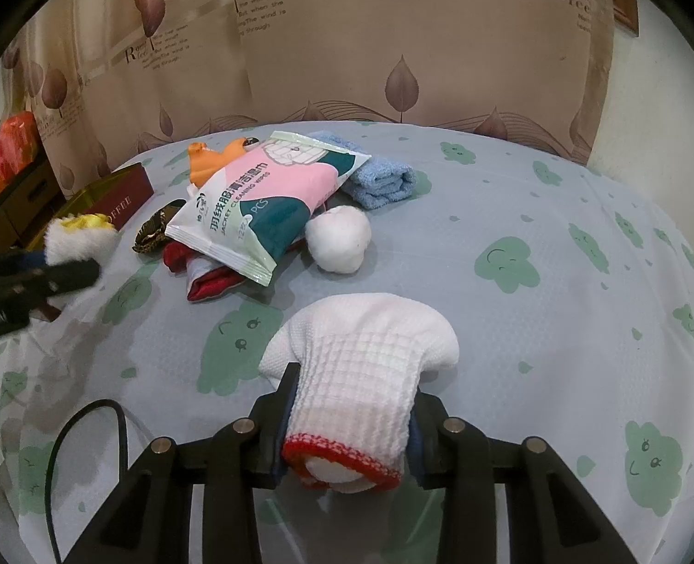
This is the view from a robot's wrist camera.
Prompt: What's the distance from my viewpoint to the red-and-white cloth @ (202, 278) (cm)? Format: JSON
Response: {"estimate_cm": 16.1}

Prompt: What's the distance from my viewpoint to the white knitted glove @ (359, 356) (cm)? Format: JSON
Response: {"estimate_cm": 9.1}

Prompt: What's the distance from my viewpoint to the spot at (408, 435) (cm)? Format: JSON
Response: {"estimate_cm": 7.5}

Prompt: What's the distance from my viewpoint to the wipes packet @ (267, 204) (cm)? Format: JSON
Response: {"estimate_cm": 15.2}

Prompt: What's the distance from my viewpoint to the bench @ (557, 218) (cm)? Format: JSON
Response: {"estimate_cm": 21.5}

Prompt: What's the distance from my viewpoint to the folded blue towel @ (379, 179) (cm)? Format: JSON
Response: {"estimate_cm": 20.7}

